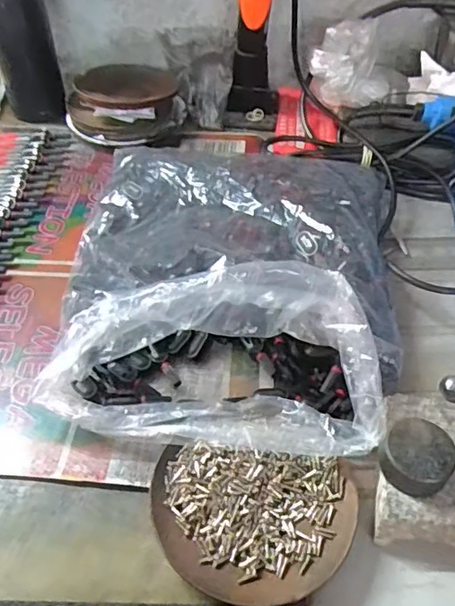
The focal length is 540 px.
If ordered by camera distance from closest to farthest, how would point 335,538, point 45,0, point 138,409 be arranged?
point 335,538
point 138,409
point 45,0

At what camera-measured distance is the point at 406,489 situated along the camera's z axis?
29.4cm

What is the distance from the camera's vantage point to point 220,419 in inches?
12.98

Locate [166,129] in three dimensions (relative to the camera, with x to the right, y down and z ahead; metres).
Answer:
(-0.068, -0.194, 0.598)

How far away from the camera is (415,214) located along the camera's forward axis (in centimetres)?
51.3

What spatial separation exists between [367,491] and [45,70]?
0.550 m

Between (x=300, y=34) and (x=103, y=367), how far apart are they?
1.486ft

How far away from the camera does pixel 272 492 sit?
30.9 cm

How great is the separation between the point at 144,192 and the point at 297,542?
31.9 centimetres

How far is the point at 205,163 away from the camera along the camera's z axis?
0.496m

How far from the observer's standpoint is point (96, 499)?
1.048 feet

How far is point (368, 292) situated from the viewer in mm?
389

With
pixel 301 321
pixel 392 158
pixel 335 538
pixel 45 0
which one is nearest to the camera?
pixel 335 538

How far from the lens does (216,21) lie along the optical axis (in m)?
0.611

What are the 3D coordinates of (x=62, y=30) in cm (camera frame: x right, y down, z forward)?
(-19.1, -31.6, 61.7)

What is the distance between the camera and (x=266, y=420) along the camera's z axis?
33.9cm

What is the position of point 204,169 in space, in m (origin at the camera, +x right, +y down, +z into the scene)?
(-0.021, -0.121, 0.485)

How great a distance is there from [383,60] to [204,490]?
0.550 m

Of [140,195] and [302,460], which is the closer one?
[302,460]

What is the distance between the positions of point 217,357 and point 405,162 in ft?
1.012

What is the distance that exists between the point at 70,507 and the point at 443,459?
21.3cm

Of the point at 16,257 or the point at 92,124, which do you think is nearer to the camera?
the point at 16,257

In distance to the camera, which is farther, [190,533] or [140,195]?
[140,195]
